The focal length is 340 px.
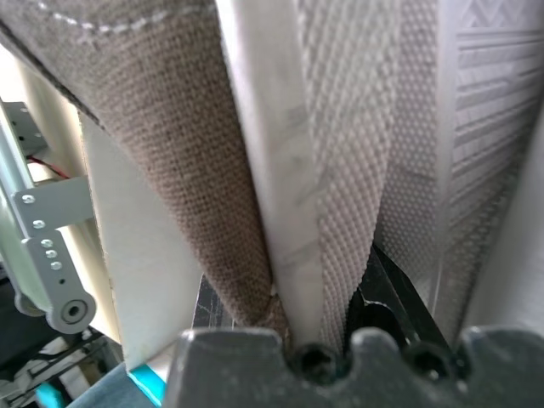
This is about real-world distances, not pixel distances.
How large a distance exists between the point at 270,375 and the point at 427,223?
4.9cm

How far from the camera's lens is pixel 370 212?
6.2cm

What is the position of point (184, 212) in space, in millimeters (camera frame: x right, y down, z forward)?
(-14, 2, 57)

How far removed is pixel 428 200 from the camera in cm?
7.2

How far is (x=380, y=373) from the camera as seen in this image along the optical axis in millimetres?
48

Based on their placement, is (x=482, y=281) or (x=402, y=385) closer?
(x=402, y=385)

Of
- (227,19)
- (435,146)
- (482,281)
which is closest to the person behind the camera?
(227,19)

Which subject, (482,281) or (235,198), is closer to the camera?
(235,198)

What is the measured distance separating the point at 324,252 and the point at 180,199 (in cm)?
2.6

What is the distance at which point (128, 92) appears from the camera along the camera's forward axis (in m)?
0.052

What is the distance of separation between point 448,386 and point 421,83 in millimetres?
52

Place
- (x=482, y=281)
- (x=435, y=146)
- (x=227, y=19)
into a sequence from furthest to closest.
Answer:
(x=482, y=281) → (x=435, y=146) → (x=227, y=19)

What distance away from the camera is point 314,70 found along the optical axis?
1.99 inches

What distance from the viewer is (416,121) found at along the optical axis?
6.6cm

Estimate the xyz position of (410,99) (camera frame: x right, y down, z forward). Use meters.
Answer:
(0.028, -0.020, 0.066)

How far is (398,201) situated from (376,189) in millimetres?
15

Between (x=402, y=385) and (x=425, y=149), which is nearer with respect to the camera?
(x=402, y=385)

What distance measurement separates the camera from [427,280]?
0.083 meters

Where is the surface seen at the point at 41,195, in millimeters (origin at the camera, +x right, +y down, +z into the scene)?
(-186, -6, 272)

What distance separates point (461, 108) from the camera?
68 millimetres

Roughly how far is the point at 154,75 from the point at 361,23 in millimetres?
31

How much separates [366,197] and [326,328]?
25 millimetres

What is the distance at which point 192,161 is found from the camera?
55mm
